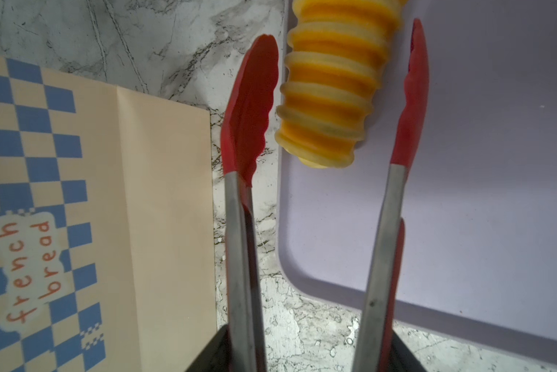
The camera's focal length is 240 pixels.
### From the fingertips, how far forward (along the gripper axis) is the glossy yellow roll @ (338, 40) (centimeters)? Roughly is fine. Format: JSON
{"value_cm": 10}

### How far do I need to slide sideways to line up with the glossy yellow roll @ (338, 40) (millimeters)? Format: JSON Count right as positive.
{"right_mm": 15}

